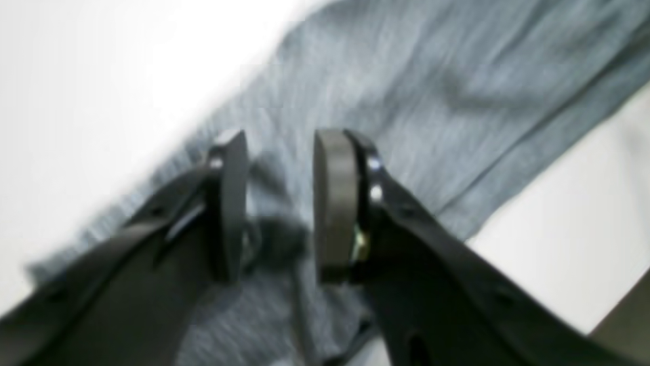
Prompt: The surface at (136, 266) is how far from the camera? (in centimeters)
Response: The depth is 6.7 centimeters.

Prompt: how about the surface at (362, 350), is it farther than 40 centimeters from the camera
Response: No.

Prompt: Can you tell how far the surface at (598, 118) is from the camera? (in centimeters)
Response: About 25.5 centimeters.

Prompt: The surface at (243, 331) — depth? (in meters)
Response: 0.200 meters or so.

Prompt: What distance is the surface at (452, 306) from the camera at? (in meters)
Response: Around 0.066 meters.

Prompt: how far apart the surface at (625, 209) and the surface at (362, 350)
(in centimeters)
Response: Best guess: 19.1 centimeters.

